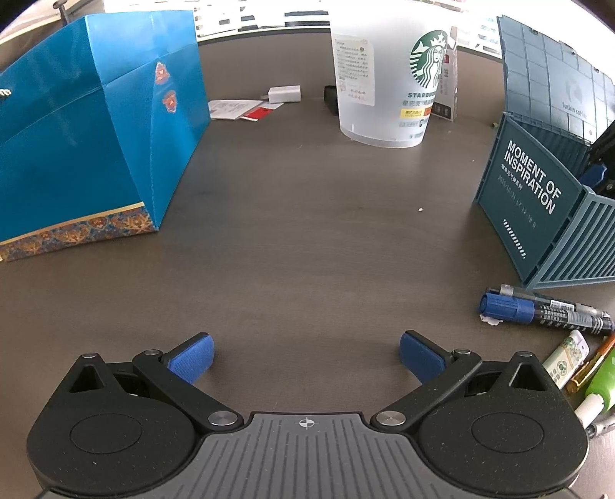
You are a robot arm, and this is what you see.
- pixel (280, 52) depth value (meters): 0.38
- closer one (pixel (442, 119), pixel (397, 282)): pixel (397, 282)
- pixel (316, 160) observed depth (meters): 0.29
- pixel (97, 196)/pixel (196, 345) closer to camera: pixel (196, 345)
